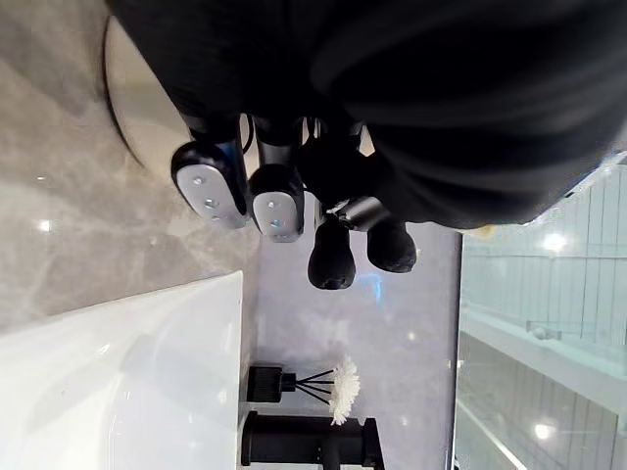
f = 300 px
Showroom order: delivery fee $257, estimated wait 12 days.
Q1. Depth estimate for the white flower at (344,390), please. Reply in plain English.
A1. In camera coordinates, the white flower at (344,390) has a depth of 672 mm.

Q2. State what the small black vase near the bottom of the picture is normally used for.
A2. It is used for holding and displaying flowers.

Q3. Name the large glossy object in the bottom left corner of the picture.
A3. A white basin or tub

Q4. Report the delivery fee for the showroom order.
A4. The delivery fee is $257.

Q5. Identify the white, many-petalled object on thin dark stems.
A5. A white flower

